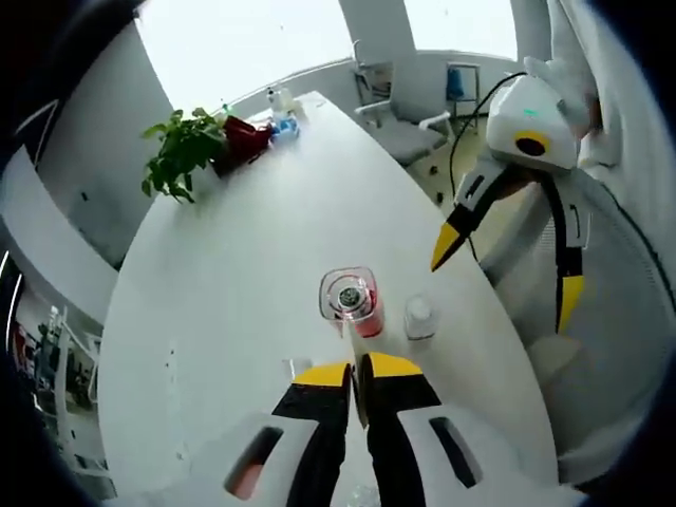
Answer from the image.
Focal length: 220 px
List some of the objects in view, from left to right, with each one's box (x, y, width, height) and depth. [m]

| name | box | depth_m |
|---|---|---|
| green potted plant | [142, 108, 86, 95] | 0.530 |
| clear plastic cup | [319, 266, 65, 72] | 0.144 |
| grey office chair | [355, 56, 98, 111] | 1.347 |
| small clear bottle | [405, 294, 34, 47] | 0.165 |

